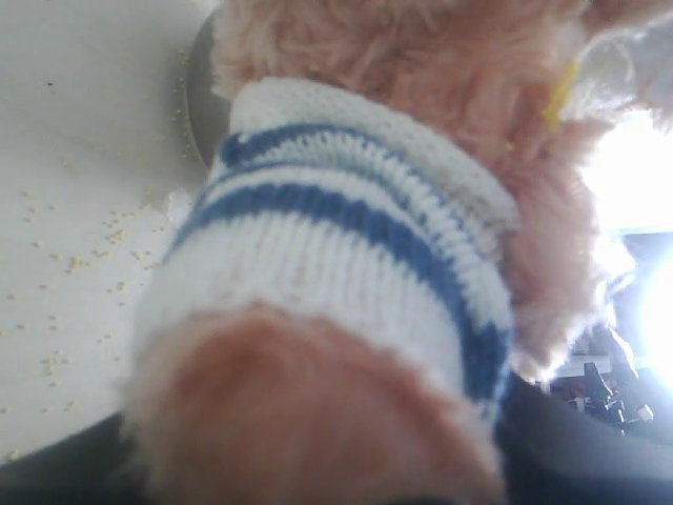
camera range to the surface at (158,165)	24.9 cm
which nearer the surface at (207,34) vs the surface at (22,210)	the surface at (22,210)
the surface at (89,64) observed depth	21.9 cm
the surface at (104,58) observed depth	22.6 cm
